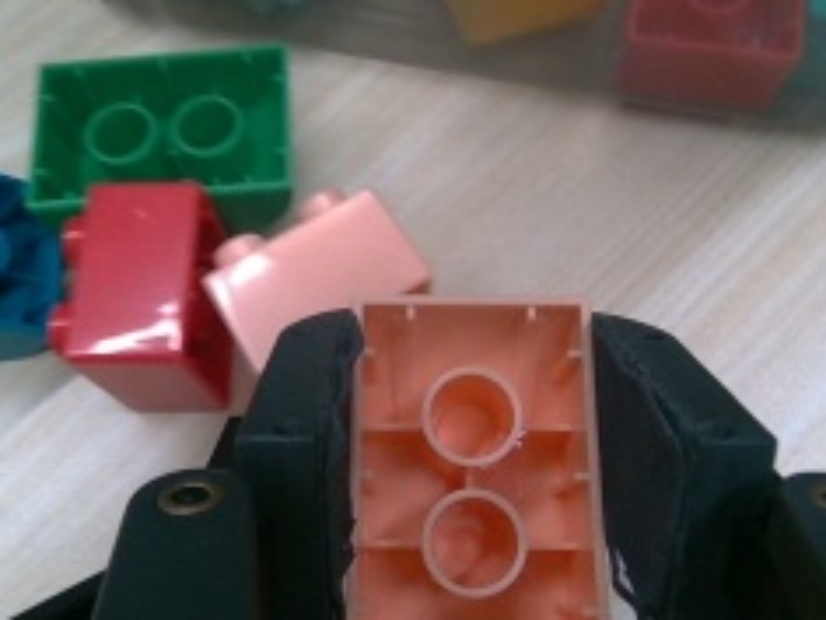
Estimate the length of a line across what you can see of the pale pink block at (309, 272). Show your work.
Real size ~ 3.1 cm
Endpoints: (220, 317), (396, 229)
Size in the image = sqrt((396 - 220)**2 + (317 - 229)**2) = 197 px
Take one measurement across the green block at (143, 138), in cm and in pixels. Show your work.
Real size ~ 4.7 cm
Endpoints: (33, 138), (288, 138)
Size in the image = 288 - 33 = 255 px
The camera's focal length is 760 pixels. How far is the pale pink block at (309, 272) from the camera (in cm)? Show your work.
Depth = focal length * real size / size in the image = 760 * 3.1 / 197 = 12.0 cm
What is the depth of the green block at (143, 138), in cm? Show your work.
Depth = focal length * real size / size in the image = 760 * 4.7 / 255 = 14.0 cm
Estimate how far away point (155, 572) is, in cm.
6.1
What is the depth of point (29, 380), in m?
0.150
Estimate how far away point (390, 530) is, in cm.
9.0
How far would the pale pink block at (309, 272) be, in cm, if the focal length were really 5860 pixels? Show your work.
Depth = focal length * real size / size in the image = 5860 * 3.1 / 197 = 92.2 cm
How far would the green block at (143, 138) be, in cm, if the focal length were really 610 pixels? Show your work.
Depth = focal length * real size / size in the image = 610 * 4.7 / 255 = 11.2 cm
